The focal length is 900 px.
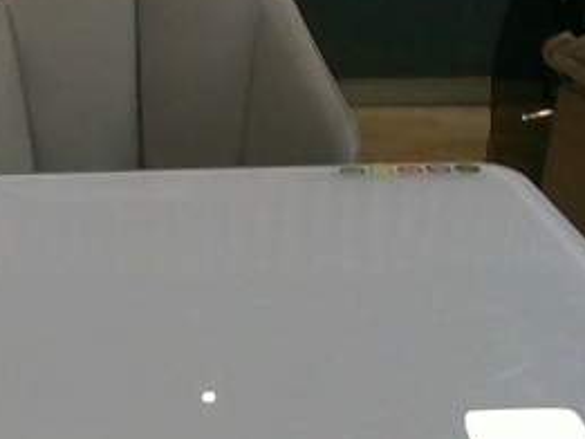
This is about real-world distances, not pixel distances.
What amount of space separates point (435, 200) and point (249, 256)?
20.8 cm

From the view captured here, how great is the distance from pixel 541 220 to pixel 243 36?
0.39m

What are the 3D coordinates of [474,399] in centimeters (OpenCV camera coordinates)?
(11.3, 11.4, 57.3)

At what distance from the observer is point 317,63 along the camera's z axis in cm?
100.8

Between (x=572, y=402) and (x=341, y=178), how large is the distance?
0.36m

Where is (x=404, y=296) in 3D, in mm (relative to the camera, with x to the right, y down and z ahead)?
(83, 59, 689)

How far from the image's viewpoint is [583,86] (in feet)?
5.55

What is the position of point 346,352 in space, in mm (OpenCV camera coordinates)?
(36, 91, 612)

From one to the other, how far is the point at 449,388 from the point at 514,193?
1.109 ft

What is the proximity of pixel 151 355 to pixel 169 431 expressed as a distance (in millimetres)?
83

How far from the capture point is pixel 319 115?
3.212 ft

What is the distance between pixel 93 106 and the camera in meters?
1.01

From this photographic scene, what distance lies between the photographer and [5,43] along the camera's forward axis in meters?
0.97

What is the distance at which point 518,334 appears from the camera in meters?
0.65

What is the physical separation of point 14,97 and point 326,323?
0.50 m

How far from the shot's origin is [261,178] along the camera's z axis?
87.1cm

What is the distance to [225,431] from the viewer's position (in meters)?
0.53

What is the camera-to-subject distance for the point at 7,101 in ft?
3.13
